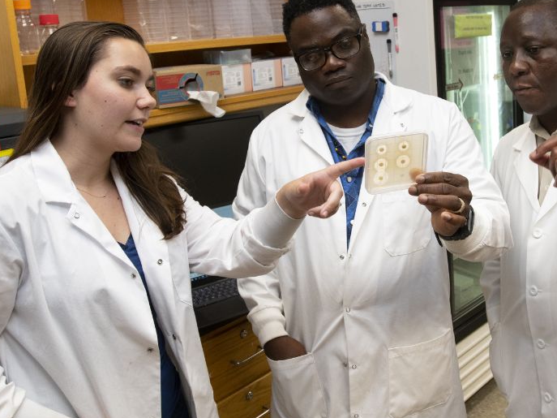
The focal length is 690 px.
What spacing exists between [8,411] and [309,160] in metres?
0.91

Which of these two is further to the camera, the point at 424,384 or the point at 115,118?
the point at 424,384

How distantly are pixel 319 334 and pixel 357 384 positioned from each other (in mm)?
154

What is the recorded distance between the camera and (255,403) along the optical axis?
2.21 meters

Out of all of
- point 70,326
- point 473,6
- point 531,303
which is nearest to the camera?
point 70,326

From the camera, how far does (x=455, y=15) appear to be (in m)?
2.84

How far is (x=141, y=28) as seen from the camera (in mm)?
2446

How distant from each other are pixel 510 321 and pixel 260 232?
688 mm

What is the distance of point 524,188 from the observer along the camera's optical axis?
5.35 ft

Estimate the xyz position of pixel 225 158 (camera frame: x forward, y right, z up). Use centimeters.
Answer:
(247, -19, 18)

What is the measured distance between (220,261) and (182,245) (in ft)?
0.32

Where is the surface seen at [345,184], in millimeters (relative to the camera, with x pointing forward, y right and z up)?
(1739, 172, 62)

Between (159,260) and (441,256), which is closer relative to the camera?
(159,260)

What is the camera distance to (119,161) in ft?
4.92

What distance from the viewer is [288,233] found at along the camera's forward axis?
1.47m

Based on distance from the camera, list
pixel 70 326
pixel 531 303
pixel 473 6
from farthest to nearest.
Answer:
pixel 473 6, pixel 531 303, pixel 70 326

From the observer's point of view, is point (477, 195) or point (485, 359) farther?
point (485, 359)

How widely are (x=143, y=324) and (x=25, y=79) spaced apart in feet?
3.66

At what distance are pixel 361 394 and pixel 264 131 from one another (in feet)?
2.41

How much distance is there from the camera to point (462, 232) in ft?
4.79

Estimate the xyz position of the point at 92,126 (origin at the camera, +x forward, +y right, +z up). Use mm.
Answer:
(1348, -354, 158)

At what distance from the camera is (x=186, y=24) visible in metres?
2.48
